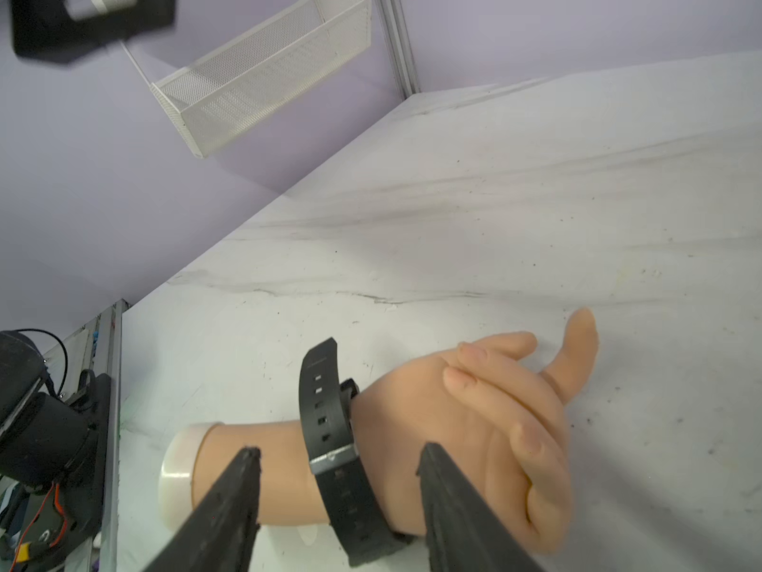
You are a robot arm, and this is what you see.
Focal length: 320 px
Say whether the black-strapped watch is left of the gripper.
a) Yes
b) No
b

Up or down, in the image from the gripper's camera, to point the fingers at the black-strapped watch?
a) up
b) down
b

